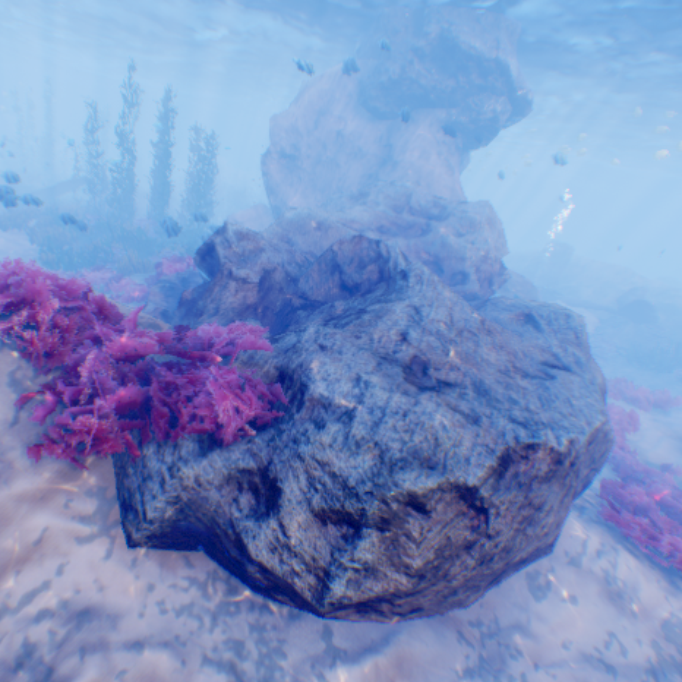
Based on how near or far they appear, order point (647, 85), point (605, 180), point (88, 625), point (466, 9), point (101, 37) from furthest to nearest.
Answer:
1. point (605, 180)
2. point (101, 37)
3. point (647, 85)
4. point (466, 9)
5. point (88, 625)

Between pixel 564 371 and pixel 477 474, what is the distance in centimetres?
388

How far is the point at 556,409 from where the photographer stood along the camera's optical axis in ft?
21.0

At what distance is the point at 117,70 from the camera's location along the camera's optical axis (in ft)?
167

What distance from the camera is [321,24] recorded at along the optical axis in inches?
949

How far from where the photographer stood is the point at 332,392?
533 centimetres

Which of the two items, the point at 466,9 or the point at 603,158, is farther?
the point at 603,158

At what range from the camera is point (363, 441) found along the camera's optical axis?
15.6 feet

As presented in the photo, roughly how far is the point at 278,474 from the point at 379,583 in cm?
137

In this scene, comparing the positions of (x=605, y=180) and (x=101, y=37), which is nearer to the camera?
(x=101, y=37)

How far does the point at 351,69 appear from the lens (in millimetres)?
17938

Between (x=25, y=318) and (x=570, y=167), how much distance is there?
77316 mm

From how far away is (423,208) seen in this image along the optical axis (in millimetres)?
16129

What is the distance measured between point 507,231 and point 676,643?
74.2 m

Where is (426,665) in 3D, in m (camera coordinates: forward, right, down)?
(5.66, 0.96, 3.76)

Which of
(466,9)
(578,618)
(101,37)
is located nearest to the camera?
(578,618)

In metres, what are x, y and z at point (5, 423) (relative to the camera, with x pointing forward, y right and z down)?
(4.78, -3.64, 0.89)

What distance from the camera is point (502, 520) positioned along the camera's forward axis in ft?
16.5

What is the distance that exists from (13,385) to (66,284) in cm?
130

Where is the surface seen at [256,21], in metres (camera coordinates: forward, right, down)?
(25.24, -4.76, -17.81)

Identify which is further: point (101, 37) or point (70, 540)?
point (101, 37)

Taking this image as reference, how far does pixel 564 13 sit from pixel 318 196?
38.7 feet

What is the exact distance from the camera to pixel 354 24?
23323mm
